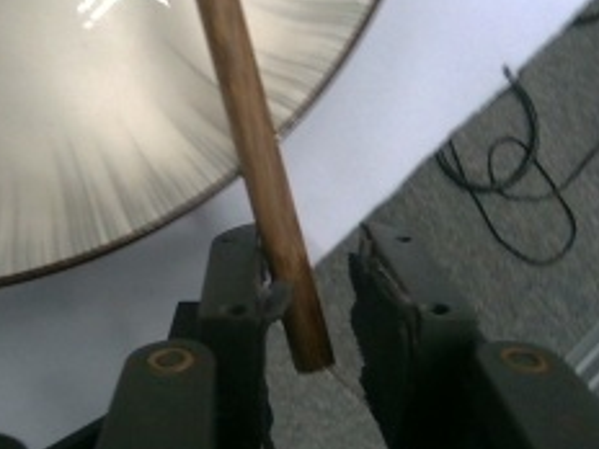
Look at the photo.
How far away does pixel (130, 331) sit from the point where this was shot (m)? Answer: The camera is 0.126 meters from pixel (130, 331).
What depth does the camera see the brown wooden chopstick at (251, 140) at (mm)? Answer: 95 millimeters from the camera.
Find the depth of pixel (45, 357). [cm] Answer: Roughly 12.1 centimeters.
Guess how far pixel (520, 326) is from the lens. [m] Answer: It's 0.916 meters away.
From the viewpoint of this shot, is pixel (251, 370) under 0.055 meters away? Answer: no
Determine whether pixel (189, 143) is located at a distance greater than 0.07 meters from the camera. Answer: yes
